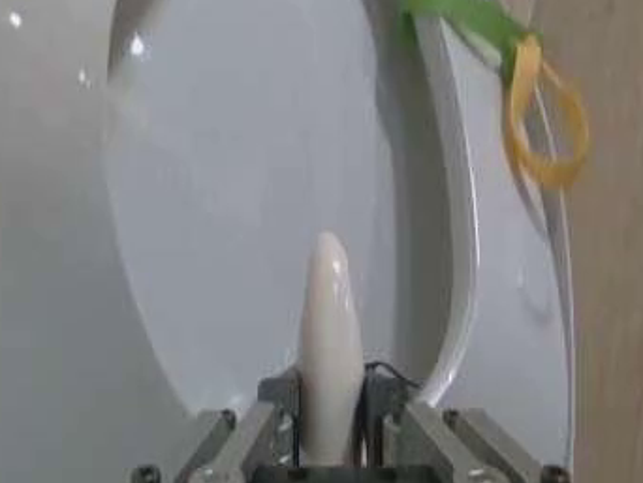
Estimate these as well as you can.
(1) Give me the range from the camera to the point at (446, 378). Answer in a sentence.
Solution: The distance between the lens and the point at (446, 378) is 11.6 inches.
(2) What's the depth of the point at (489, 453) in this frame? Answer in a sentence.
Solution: From where the picture was taken, the point at (489, 453) is about 5.7 inches away.
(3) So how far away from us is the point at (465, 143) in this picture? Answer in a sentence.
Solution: From where the picture was taken, the point at (465, 143) is about 14.1 inches away.
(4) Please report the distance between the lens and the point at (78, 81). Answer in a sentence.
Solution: Measured from the camera, the point at (78, 81) is 8.2 inches away.
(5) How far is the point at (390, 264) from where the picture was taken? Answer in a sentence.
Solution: From the lens, the point at (390, 264) is about 14.4 inches away.
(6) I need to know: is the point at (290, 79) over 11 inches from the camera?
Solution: Yes.
